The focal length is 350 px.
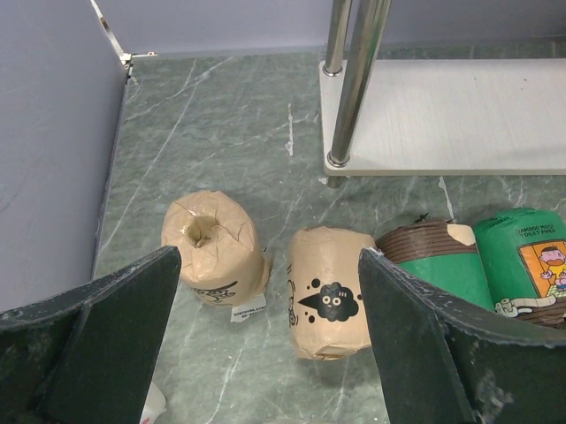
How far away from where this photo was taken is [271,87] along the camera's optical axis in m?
0.598

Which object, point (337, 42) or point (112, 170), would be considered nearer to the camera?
point (337, 42)

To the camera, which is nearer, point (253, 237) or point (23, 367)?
point (23, 367)

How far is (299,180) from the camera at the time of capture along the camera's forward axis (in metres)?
0.522

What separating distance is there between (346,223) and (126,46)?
1.693 ft

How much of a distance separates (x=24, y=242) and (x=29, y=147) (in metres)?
0.110

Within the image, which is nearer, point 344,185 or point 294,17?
point 344,185

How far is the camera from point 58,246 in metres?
0.428

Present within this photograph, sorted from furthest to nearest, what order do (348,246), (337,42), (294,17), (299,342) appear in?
(294,17)
(337,42)
(348,246)
(299,342)

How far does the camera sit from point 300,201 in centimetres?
50.7

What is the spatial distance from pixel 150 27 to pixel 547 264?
0.679 m

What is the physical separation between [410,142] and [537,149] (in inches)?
6.67

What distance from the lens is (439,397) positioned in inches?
3.22

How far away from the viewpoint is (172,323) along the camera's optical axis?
0.439 metres

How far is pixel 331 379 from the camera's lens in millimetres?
411

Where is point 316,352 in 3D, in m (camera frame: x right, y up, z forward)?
(0.033, -0.135, 0.336)

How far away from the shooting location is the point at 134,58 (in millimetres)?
632

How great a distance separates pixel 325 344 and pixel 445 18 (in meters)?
0.602

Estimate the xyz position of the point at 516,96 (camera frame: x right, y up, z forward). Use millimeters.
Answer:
(341, 171, 499)

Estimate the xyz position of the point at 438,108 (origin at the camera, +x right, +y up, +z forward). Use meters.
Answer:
(0.224, 0.152, 0.493)

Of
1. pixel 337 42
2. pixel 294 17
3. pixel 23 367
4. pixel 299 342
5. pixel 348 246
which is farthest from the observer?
pixel 294 17

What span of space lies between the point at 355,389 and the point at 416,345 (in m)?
0.358

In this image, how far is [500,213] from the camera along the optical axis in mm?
398
